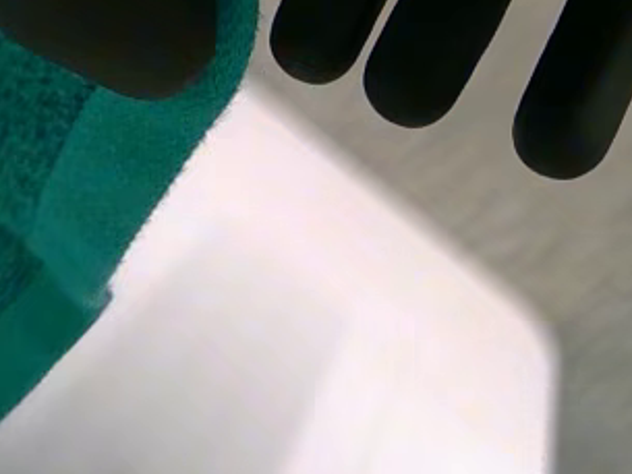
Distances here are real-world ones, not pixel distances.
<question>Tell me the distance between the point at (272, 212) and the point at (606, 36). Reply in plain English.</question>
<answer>The point at (272, 212) and the point at (606, 36) are 450 millimeters apart.</answer>
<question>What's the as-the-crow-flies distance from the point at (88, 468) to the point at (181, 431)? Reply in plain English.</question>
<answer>The vector from the point at (88, 468) to the point at (181, 431) has a length of 52 millimeters.</answer>
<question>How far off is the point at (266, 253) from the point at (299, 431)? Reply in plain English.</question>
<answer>Going straight from the point at (299, 431) to the point at (266, 253) covers 126 millimeters.</answer>
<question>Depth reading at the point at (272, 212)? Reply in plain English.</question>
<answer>The point at (272, 212) has a depth from the camera of 561 millimeters.</answer>
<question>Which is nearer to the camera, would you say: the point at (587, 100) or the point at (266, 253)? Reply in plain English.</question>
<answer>Comparing how far the point at (587, 100) and the point at (266, 253) are from the camera, the nearer is the point at (587, 100).</answer>
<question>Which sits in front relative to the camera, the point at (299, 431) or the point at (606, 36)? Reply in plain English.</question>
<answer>Between the point at (299, 431) and the point at (606, 36), the one closer to the camera is the point at (606, 36).</answer>
